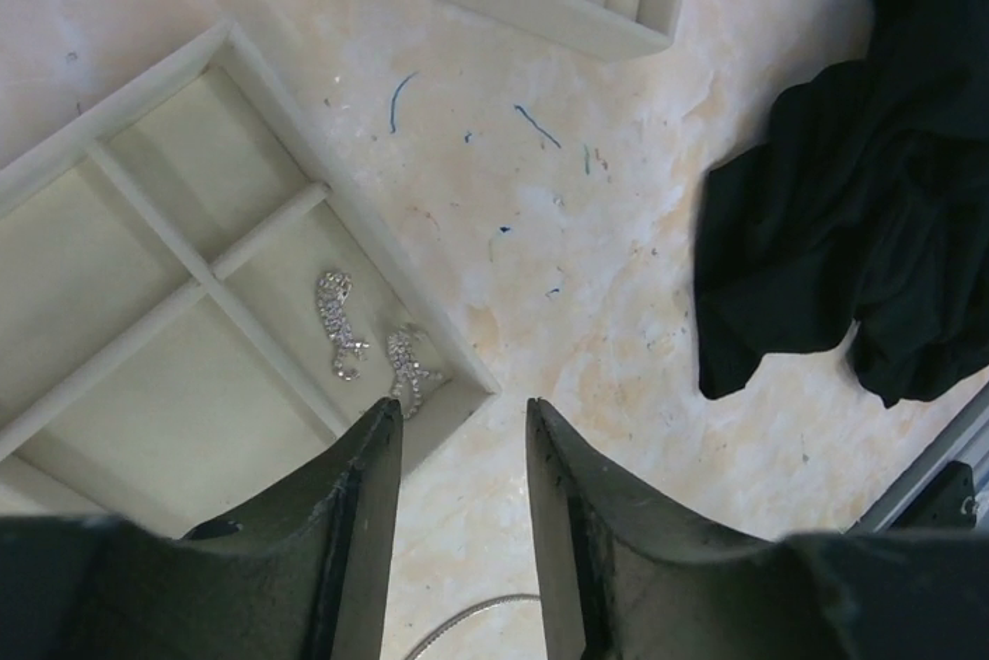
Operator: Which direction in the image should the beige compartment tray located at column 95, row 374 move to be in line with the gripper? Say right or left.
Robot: right
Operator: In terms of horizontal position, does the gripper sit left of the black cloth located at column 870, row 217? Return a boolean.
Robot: true
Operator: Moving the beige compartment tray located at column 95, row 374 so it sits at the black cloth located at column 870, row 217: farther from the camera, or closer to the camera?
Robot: farther
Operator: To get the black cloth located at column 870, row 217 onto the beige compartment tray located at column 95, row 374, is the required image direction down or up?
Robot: down
